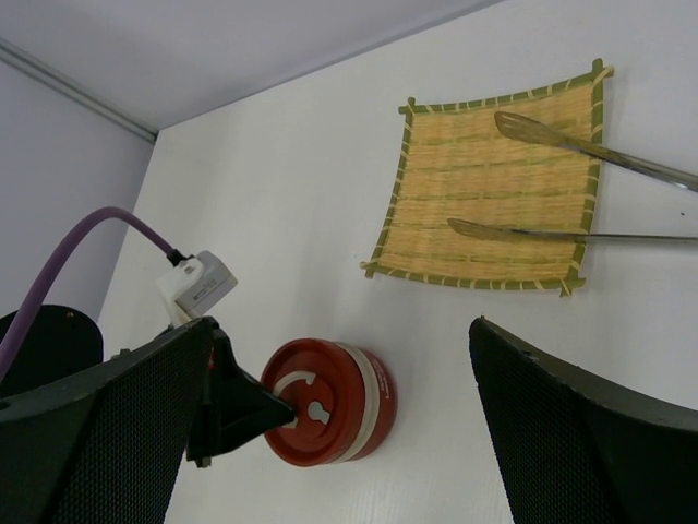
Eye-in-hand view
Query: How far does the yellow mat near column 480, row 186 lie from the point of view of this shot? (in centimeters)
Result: 43.9 cm
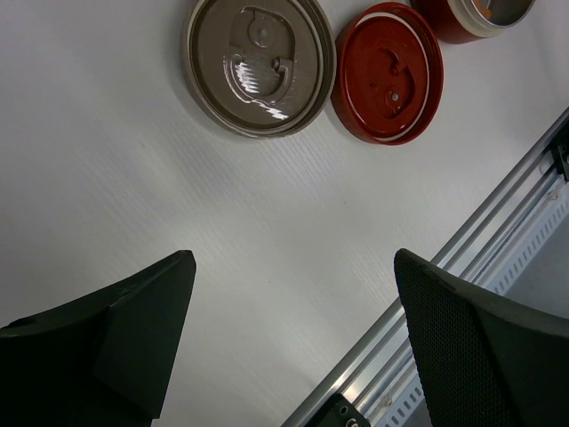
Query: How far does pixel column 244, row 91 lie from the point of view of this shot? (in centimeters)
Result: 25.2 cm
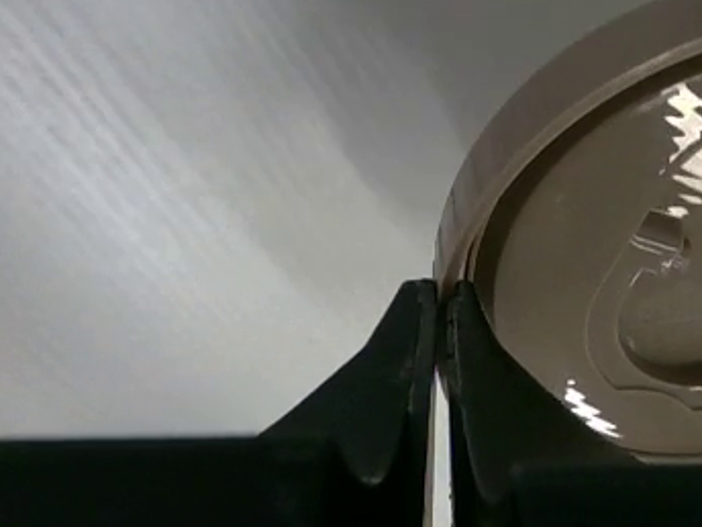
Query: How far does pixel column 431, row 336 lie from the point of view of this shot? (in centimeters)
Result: 11.5 cm
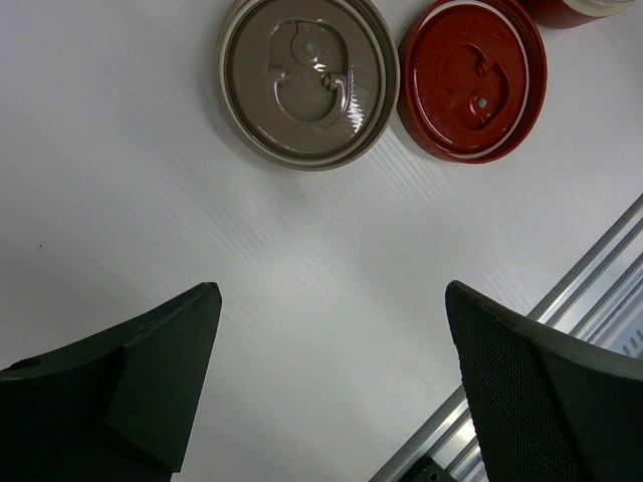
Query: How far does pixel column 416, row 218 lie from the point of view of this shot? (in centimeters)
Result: 29.5 cm
